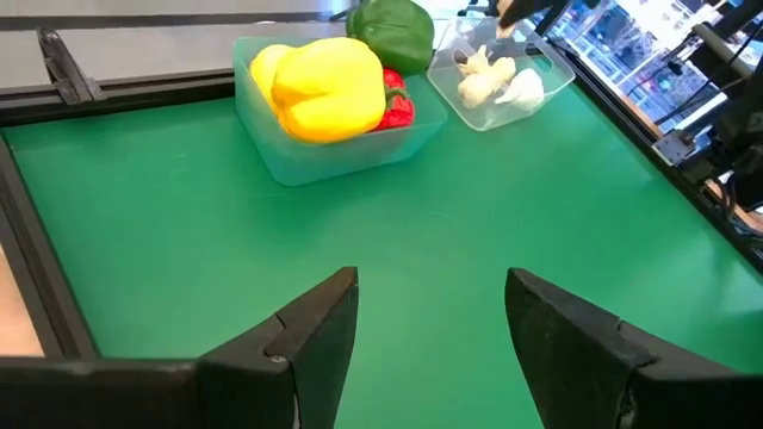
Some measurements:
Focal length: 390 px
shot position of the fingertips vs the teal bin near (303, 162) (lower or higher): lower
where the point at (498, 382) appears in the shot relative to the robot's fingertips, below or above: below
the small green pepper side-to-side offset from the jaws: 0.6 centimetres to the left
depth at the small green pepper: 35.7 centimetres
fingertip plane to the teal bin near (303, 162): 22.4 centimetres
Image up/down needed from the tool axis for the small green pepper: up
